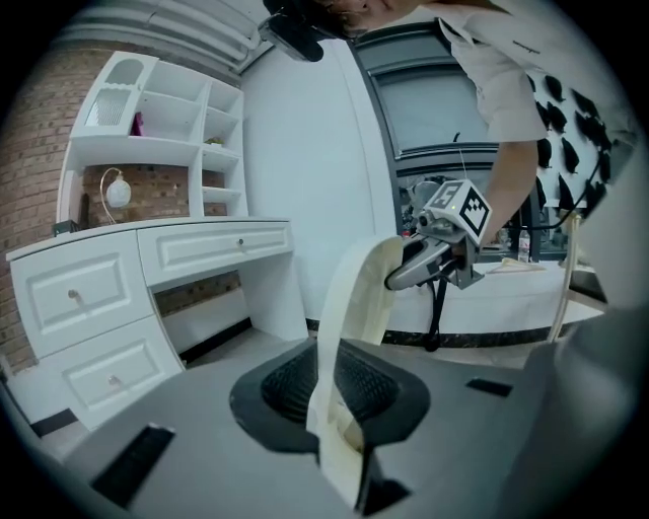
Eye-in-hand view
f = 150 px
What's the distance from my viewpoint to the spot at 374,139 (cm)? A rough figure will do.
59 centimetres
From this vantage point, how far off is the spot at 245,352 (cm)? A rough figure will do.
84 centimetres
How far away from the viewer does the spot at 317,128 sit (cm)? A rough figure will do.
71 centimetres
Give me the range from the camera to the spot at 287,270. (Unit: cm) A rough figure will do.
80 centimetres
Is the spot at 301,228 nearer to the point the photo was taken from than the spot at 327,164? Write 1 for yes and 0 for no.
0
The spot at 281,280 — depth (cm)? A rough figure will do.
84 centimetres
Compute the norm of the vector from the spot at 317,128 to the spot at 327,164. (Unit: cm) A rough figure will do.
25 centimetres
